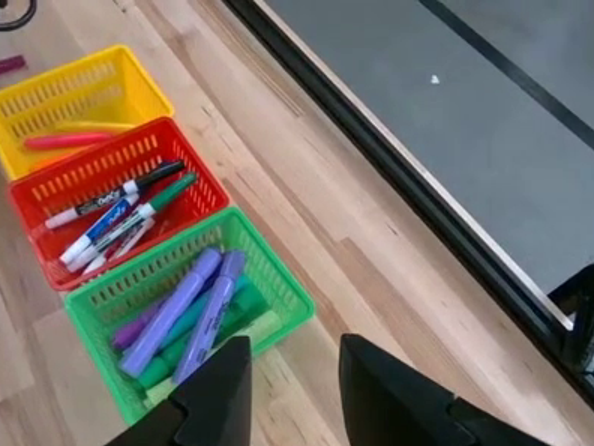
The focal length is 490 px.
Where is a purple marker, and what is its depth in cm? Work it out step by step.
Position in the image: (140, 355)
Edge pixels: (126, 371), (216, 251)
Apparent span = √((216 − 126)² + (371 − 251)²) = 150 px
Actual span ≈ 11.6 cm
Depth = focal length × actual span / apparent span = 490 × 11.6 / 150 = 37.9 cm
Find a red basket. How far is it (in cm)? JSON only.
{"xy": [83, 177], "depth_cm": 42.7}
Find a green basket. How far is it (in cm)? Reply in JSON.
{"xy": [110, 301], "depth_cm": 37.8}
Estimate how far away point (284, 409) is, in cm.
37.5
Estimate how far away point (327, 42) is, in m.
1.865
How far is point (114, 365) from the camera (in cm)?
34.9
